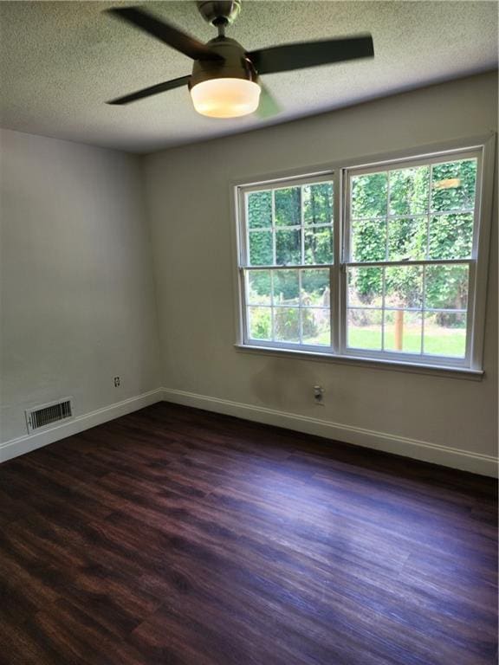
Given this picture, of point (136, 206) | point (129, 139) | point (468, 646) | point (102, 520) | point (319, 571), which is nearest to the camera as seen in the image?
point (468, 646)

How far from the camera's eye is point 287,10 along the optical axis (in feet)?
5.52

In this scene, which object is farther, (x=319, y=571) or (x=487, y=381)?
(x=487, y=381)

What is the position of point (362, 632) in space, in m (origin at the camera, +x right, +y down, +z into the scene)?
(0.47, 1.24, 1.64)

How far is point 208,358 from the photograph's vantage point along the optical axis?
4039 millimetres

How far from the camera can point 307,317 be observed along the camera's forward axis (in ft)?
11.1

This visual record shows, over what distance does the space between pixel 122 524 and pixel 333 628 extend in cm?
132

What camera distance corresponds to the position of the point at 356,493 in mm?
2580

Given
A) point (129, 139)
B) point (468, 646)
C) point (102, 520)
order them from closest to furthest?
point (468, 646)
point (102, 520)
point (129, 139)

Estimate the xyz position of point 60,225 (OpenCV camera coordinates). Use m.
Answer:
(-1.64, -0.92, 3.44)

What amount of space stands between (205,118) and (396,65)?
1351 millimetres

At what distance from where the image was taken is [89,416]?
3.78 meters

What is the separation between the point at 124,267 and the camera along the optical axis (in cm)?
400

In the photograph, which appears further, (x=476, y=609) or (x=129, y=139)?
(x=129, y=139)

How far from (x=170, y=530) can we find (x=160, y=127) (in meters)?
2.89

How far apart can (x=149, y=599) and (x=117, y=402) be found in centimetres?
241

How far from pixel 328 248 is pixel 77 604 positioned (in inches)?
108

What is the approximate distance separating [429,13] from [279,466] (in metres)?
2.75

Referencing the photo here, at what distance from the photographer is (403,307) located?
291 centimetres

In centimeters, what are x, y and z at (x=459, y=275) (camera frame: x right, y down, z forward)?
(141, -38, 267)

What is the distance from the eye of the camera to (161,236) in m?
4.12

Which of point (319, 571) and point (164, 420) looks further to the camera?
point (164, 420)

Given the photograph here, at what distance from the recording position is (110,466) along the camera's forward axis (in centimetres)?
307
